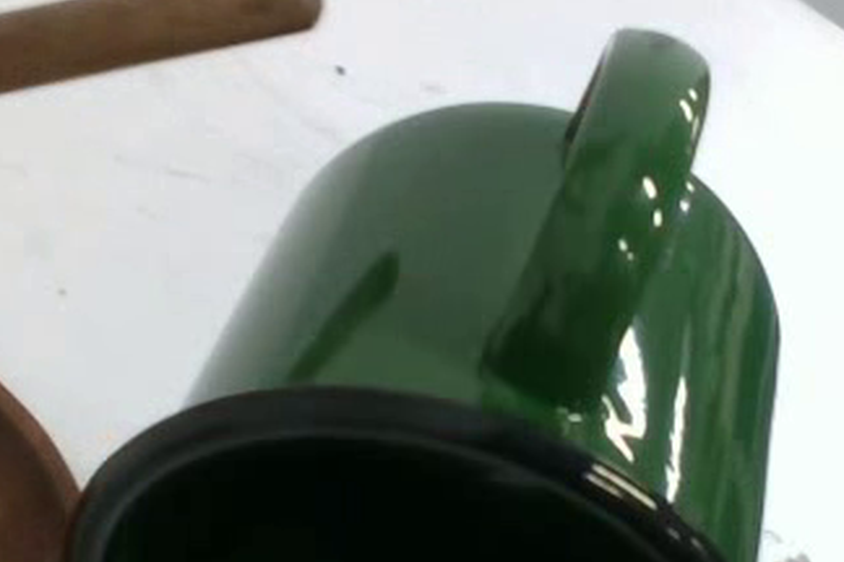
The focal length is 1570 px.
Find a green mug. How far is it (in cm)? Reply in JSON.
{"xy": [444, 506], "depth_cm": 23.1}
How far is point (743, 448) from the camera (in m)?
0.194
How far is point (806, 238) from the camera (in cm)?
52.7
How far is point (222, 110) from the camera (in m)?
0.428
